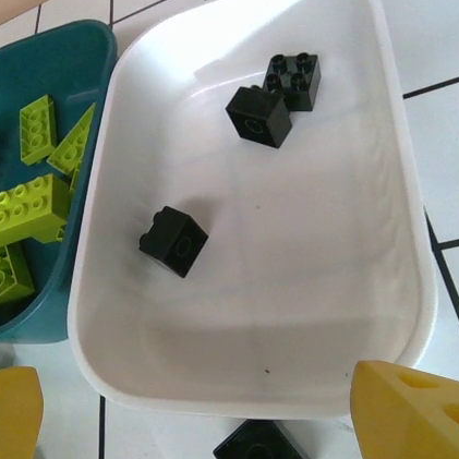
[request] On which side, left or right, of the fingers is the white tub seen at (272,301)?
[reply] right
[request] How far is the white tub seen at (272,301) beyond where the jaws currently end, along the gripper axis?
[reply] 12.9 cm more.
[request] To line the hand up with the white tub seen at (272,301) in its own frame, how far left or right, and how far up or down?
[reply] It's 4.7 cm to the right and 7.1 cm down in the gripper's frame.
